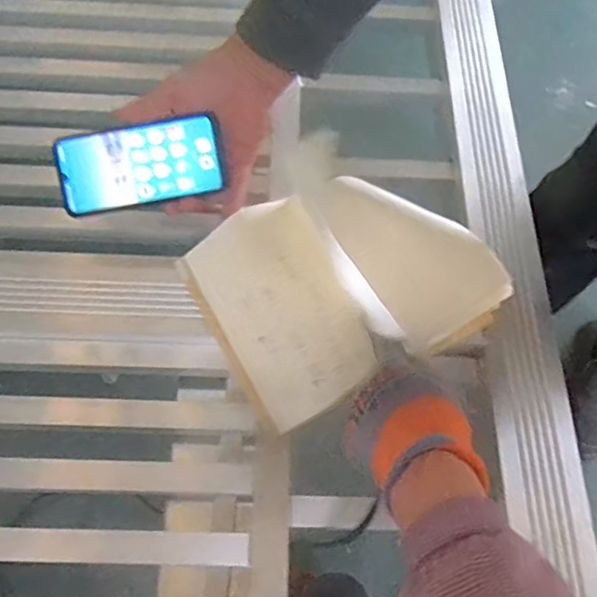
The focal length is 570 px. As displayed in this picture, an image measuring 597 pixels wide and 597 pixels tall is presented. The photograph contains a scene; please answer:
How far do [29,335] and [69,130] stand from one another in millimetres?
256

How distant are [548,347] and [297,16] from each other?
36.7 centimetres

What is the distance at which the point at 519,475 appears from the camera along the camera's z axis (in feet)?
1.60

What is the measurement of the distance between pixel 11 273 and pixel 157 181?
0.611 feet

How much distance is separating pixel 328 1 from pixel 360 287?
228mm

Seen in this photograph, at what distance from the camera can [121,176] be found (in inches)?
21.01

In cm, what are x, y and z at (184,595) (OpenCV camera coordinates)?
(-9.8, 25.5, 49.3)

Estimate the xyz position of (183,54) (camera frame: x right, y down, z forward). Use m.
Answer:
(-0.139, -0.296, 0.694)

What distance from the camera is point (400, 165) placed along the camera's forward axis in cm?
65.1

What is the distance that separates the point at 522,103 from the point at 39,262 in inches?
54.52

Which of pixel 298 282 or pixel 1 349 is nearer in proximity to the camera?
pixel 298 282

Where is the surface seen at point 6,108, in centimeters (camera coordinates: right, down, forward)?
(-34.6, -22.4, 67.8)

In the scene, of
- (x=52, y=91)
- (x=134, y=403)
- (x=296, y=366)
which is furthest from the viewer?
(x=52, y=91)

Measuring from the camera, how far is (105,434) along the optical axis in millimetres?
535

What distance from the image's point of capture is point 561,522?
1.532ft

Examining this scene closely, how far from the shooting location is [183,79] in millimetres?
511

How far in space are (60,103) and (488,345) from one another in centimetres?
55.5

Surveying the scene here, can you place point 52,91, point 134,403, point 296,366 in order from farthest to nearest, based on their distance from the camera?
point 52,91 → point 134,403 → point 296,366

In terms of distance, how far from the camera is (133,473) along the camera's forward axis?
1.711ft

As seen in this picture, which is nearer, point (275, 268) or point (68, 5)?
point (275, 268)

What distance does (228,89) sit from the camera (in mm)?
515

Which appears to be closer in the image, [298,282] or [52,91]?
[298,282]

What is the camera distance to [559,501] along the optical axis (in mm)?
475
